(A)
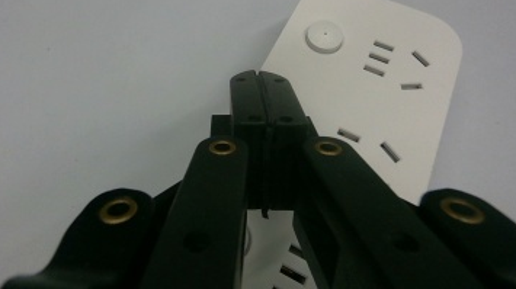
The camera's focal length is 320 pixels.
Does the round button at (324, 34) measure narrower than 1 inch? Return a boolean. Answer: true
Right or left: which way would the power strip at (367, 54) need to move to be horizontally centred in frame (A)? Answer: left
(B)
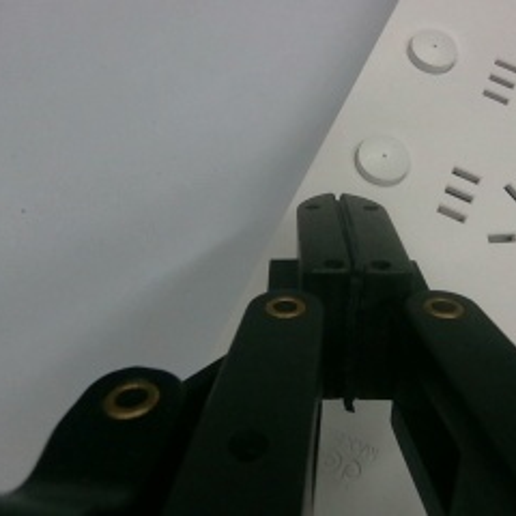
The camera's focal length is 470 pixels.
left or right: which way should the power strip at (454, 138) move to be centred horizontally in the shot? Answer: left
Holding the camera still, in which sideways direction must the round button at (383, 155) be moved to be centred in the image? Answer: left
